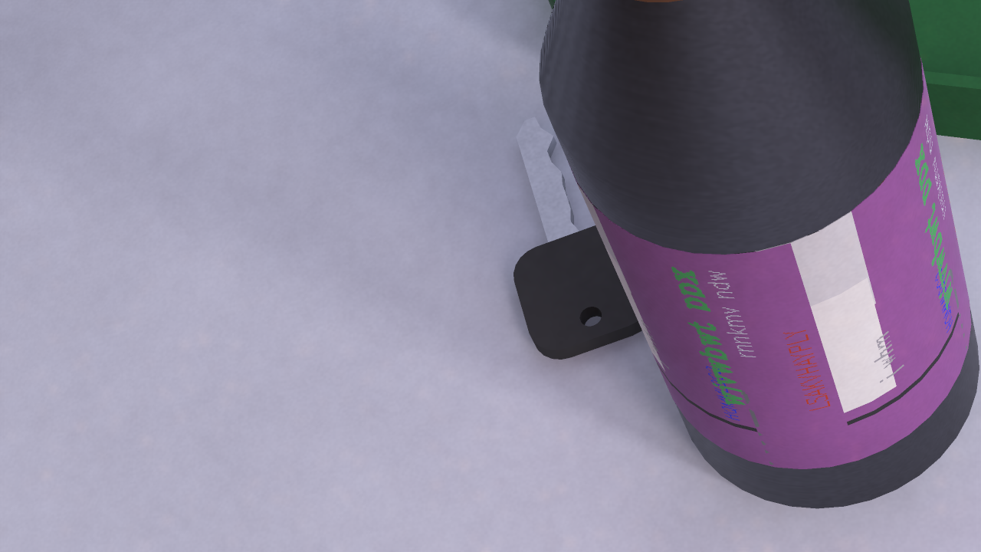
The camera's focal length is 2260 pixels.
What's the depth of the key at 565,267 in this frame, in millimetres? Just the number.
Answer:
410
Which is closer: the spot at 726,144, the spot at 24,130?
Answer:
spot at 726,144
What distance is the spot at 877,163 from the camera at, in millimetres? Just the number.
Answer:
304
